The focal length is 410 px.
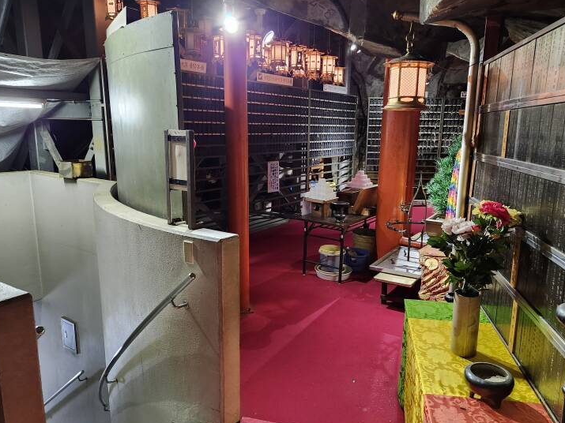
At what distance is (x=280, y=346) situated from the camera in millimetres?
4679

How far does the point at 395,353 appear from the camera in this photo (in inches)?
177

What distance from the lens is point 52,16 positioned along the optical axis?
28.2ft

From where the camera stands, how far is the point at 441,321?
10.0 ft

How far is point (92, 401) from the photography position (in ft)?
21.1

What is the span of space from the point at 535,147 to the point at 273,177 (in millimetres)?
6355

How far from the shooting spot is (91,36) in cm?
730

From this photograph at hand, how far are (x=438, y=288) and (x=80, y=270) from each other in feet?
16.8

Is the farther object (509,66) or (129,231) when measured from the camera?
(129,231)

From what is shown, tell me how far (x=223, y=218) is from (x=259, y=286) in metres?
1.57

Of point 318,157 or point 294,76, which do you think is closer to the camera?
point 294,76

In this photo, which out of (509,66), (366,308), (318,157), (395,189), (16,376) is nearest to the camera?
(16,376)

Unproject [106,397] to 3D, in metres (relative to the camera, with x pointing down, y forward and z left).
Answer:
(2.44, 5.43, 2.30)

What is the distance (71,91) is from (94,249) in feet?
8.85

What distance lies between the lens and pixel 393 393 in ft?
12.5

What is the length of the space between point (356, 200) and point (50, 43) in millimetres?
7275

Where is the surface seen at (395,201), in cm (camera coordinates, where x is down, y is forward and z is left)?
(-16, 680, -189)

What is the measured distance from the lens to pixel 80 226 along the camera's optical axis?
20.2ft

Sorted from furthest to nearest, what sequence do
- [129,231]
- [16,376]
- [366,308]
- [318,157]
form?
[318,157]
[366,308]
[129,231]
[16,376]

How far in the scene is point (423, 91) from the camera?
423 centimetres

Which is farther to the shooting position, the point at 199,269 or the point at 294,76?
the point at 294,76

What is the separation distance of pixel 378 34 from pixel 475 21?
1.87 m

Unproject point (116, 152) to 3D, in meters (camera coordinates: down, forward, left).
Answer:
(-0.70, 4.97, 1.97)
